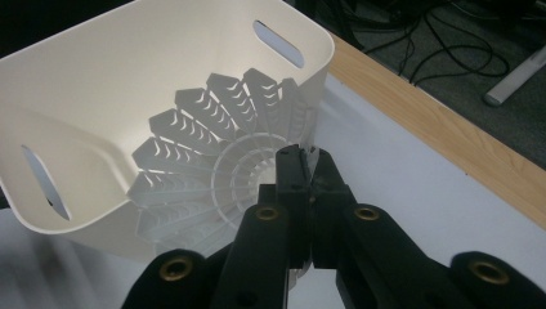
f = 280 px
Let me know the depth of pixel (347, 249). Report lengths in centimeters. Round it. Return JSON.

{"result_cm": 7}

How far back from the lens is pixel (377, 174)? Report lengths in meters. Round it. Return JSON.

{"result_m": 0.34}

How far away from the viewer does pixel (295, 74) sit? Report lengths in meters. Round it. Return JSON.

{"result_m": 0.31}

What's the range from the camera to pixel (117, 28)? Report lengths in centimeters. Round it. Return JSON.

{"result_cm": 27}

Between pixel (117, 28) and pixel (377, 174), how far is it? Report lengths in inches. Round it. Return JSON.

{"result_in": 13}

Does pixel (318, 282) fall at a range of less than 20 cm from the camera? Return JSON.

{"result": false}

